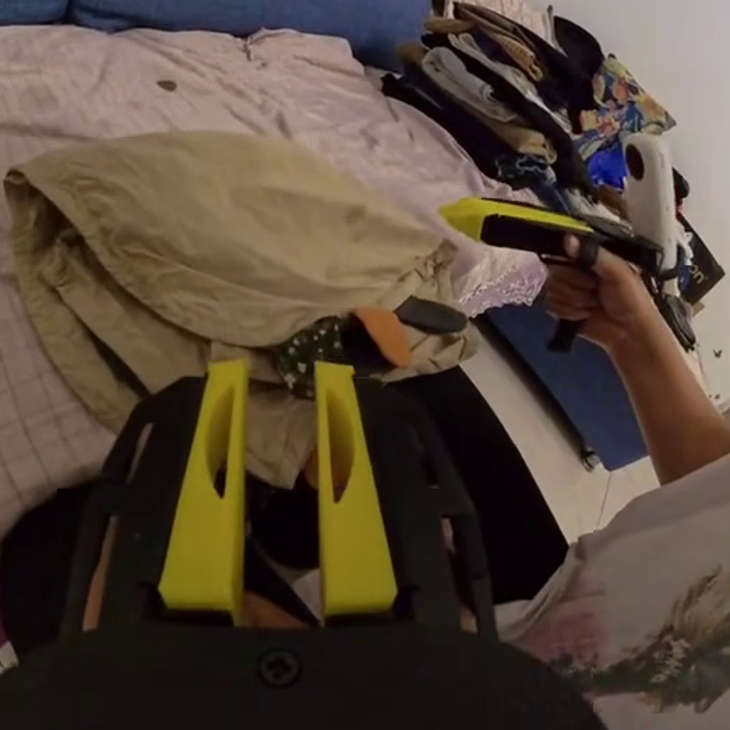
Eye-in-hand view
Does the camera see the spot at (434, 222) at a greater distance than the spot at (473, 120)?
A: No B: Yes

A

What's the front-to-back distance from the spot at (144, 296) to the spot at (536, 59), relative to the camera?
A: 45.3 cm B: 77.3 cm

A

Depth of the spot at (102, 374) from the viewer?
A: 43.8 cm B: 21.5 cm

B

